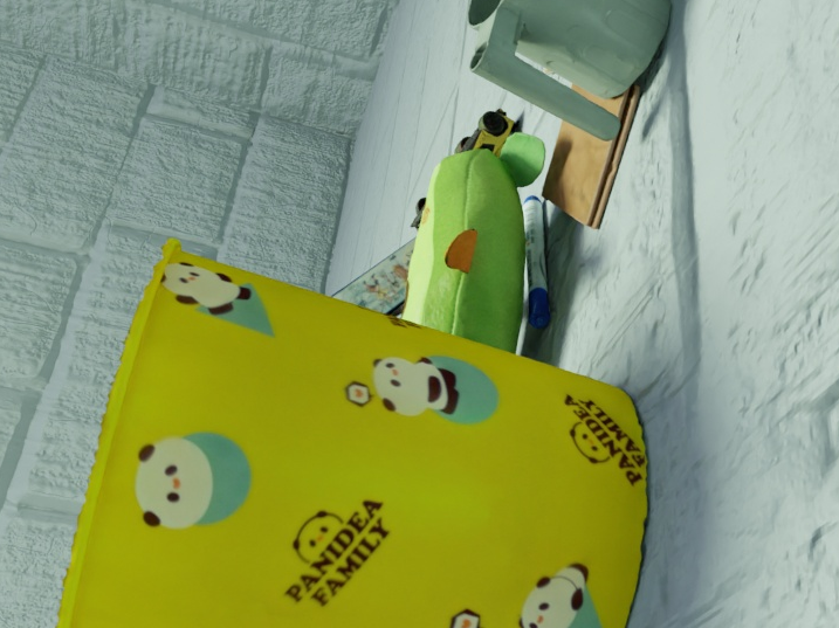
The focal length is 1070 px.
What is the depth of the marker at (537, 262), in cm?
82.2
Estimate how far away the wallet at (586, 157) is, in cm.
75.0
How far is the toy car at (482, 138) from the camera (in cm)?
102.5
